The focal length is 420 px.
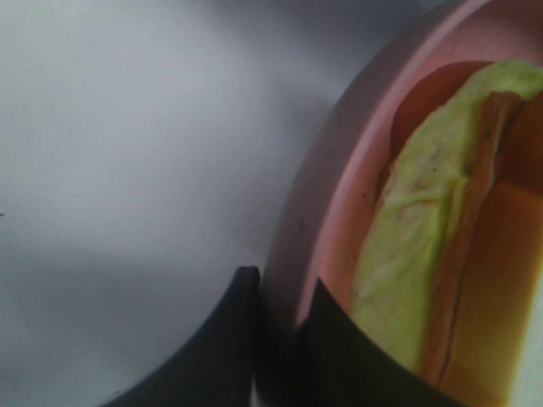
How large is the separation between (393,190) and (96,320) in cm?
18.2

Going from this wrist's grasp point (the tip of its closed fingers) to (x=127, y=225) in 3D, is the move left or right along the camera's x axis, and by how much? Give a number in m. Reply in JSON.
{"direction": "left", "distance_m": 0.077}

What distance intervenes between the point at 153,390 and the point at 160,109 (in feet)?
0.593

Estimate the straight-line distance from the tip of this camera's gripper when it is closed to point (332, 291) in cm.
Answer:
1.8

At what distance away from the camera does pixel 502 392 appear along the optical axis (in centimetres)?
11.8

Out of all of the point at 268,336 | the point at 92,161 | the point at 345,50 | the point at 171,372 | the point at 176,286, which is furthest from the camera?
the point at 345,50

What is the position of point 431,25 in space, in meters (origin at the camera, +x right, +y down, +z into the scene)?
(0.038, -0.038, 0.100)

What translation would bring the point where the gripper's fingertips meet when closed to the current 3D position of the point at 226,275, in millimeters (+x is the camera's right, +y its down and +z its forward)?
(-28, 25, 149)

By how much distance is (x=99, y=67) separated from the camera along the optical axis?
20.4 centimetres

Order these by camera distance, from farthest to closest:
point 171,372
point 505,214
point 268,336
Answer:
1. point 505,214
2. point 268,336
3. point 171,372

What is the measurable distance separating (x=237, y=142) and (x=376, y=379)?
198 millimetres

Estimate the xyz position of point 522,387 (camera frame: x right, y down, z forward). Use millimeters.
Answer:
(71, 56, 120)

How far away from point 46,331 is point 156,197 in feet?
0.282

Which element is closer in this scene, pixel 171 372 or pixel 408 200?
pixel 171 372

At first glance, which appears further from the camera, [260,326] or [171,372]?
[260,326]

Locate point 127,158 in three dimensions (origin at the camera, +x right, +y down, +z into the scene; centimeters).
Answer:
(-7.4, -1.5, 22.0)

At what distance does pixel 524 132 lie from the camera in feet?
0.392

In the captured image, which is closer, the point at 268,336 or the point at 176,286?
the point at 268,336

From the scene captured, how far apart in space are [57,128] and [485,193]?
0.181 metres

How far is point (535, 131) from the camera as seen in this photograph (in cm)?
11.8

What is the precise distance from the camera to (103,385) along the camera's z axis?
240mm

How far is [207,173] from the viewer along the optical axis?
24.6 centimetres

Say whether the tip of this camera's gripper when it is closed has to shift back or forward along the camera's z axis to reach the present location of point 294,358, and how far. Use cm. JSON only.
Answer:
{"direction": "back", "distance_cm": 3.0}

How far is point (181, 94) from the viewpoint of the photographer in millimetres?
228

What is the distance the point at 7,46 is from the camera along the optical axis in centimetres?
18.3

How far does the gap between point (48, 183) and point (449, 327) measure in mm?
181

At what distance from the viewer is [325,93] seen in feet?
0.922
